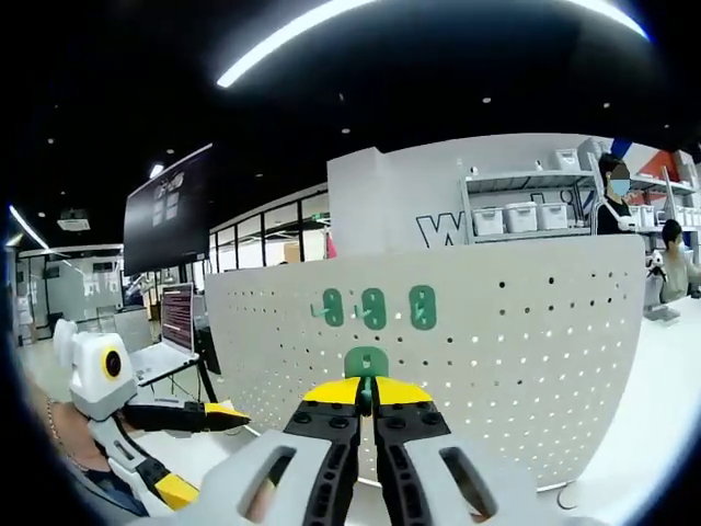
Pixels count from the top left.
### Check whether the distance from the camera to point (296, 356) is below 0.2 metres. (Y/N)
N.

### What's the distance from my viewpoint to the green hook at (366, 363)? Answer in metres.
It's about 0.122 metres away.

### point (514, 167) further than 4 metres from cam
(Y/N)
N.

### What's the depth to the pegboard at (515, 351)? Answer in metres.
About 0.180 metres from the camera.

### From where the camera sits, does point (209, 276) lie nearer than point (443, 286)? (Y/N)
N.

### Camera-wise, point (337, 83) or point (275, 250), which is closer?
It looks like point (337, 83) is nearer.

